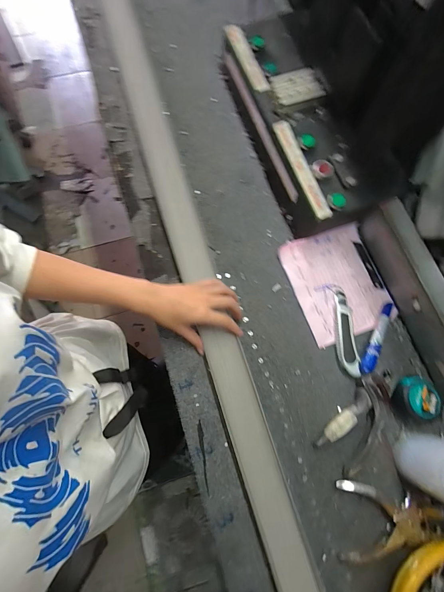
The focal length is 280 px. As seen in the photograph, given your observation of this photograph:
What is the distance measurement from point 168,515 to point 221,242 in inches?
48.89

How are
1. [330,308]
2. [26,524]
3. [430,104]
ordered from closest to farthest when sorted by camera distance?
1. [26,524]
2. [430,104]
3. [330,308]

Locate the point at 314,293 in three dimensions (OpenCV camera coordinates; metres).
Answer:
(0.166, -0.005, 0.495)

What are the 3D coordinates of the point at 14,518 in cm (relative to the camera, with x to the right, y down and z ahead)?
(-14.3, 15.3, 19.1)

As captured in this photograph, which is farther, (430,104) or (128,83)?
(128,83)

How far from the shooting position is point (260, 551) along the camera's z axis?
1.288ft

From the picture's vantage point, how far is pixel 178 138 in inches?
22.31

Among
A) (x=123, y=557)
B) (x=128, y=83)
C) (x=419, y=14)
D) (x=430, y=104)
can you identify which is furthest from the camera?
(x=123, y=557)

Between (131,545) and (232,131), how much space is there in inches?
60.01

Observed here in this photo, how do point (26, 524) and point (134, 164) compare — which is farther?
point (134, 164)

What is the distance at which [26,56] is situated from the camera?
181.8 centimetres

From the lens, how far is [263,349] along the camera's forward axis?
1.548 ft

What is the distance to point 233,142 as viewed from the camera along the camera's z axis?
0.56 meters

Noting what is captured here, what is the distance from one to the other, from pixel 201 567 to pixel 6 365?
139.4 centimetres

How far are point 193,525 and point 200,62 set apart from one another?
1.58 metres

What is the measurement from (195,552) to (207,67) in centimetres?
163.5

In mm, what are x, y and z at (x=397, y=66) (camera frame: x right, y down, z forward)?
(212, -277, 334)

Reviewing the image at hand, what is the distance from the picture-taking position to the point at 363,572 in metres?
0.39

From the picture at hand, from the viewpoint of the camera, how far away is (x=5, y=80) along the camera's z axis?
1.57 m

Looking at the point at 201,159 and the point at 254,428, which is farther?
the point at 201,159

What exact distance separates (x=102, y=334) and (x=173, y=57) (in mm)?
603

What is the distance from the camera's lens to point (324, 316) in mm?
484

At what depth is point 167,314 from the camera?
15.99 inches
